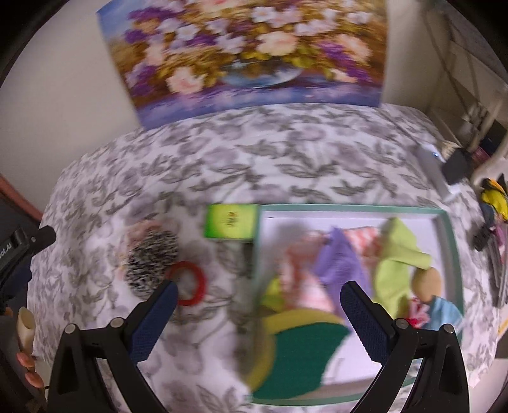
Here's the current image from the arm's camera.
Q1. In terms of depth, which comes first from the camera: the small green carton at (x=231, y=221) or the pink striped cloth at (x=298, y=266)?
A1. The pink striped cloth.

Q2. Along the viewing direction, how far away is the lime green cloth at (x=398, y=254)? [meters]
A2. About 0.181 meters.

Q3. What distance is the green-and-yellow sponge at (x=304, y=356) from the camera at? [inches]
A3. About 5.1 inches.

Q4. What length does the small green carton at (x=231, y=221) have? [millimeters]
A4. About 66 millimeters.

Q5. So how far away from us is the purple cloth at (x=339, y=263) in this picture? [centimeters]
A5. About 15.4 centimeters.

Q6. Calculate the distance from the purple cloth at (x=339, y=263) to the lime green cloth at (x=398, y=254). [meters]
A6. About 0.097 meters.

